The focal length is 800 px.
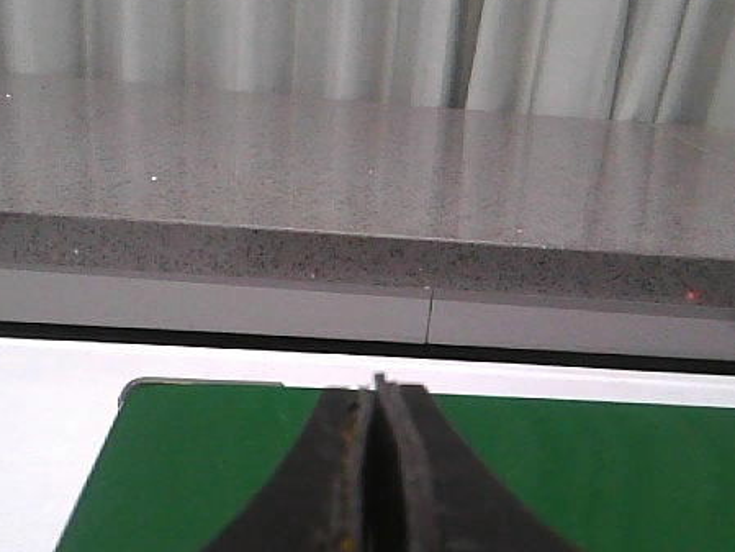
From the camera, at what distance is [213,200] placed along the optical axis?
2.083 feet

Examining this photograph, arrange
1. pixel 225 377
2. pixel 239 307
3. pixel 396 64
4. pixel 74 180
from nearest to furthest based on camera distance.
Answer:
pixel 225 377, pixel 239 307, pixel 74 180, pixel 396 64

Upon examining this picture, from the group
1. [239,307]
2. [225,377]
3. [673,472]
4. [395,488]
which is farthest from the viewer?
[239,307]

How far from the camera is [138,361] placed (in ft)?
1.902

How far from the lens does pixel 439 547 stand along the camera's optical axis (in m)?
0.071

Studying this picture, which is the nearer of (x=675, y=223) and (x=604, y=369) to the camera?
(x=604, y=369)

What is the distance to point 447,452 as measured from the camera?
90 millimetres

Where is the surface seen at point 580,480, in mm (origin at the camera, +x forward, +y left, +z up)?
(363, -95, -91)

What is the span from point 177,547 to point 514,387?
338mm

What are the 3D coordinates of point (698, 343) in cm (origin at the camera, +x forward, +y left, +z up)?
(63.0, -25.6, -5.2)

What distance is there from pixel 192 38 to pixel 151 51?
0.184ft

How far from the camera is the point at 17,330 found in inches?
23.83

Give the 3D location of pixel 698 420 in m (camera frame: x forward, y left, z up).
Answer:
(0.422, -0.171, -0.074)

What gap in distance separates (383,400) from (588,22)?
104.8 cm

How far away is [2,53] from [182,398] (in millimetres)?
812

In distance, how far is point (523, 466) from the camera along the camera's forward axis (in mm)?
371

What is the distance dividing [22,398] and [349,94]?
68.1 cm

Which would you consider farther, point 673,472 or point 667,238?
point 667,238

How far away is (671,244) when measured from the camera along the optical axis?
2.067 feet

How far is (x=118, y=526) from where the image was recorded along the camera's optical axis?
1.027ft

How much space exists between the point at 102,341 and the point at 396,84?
2.009 ft

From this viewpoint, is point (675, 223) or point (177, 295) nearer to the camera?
point (177, 295)

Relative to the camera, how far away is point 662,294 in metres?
0.610
